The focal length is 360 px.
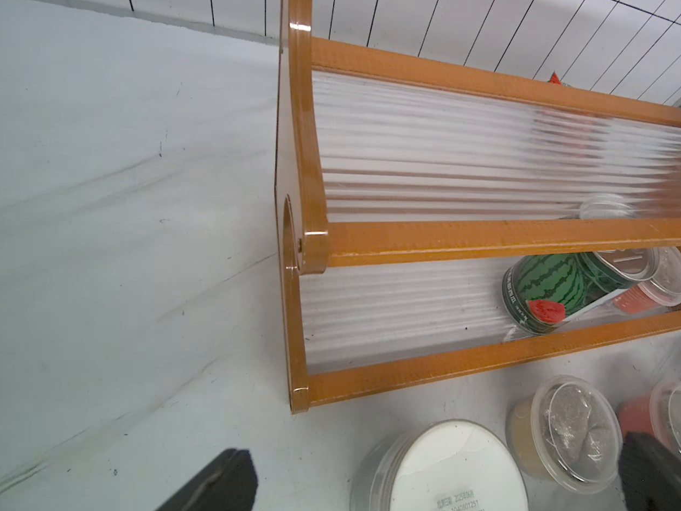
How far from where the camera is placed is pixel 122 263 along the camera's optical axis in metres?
0.316

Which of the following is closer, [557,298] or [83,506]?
[83,506]

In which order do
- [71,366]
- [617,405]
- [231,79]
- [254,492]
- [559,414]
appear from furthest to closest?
[231,79] > [617,405] > [71,366] > [559,414] > [254,492]

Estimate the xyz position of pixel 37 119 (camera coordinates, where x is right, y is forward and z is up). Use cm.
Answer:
(-24.1, 35.7, 10.5)

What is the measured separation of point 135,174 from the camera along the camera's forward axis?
35.0cm

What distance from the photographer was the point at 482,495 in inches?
7.46

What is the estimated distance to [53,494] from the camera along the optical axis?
249 mm

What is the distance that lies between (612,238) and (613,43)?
0.503 m

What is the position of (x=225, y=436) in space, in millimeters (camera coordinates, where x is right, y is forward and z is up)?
(-75, 274, -117)

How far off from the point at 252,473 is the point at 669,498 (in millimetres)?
96

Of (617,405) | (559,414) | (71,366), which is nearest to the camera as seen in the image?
(559,414)

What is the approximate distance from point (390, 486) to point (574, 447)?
0.535 ft

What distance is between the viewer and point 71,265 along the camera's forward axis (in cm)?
31.0

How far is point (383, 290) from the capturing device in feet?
1.108

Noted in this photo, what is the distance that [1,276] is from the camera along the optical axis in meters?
0.299

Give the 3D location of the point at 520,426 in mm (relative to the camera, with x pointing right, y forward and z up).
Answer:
(147, 277, -131)

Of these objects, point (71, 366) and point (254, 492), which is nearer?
point (254, 492)

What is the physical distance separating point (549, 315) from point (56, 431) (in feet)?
1.173

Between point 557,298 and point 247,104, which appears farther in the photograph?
point 247,104

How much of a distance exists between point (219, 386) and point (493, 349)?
8.90 inches

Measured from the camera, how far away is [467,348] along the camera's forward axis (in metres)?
0.326

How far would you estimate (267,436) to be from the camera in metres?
0.277

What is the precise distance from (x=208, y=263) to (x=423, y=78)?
217 millimetres
